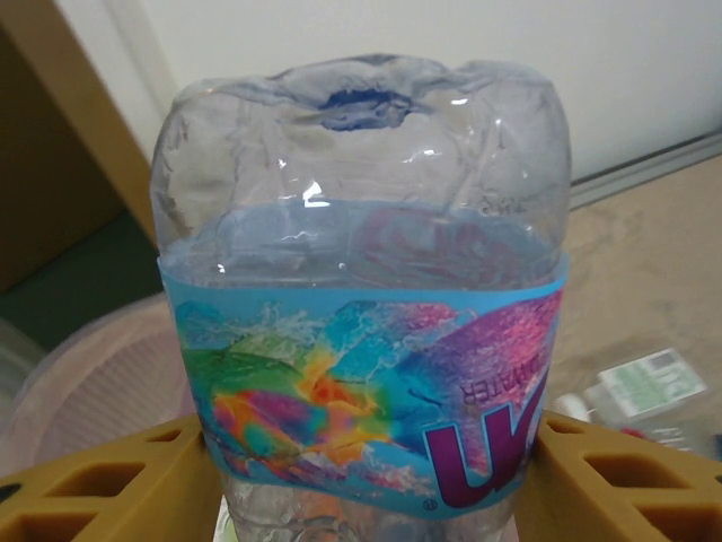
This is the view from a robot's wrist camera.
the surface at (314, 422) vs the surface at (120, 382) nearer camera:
the surface at (314, 422)
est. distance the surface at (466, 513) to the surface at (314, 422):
2.9 cm
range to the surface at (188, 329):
6.6 cm
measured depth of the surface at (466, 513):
6.9 cm
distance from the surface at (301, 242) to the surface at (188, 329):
2.1 cm
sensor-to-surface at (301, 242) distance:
6.6 cm
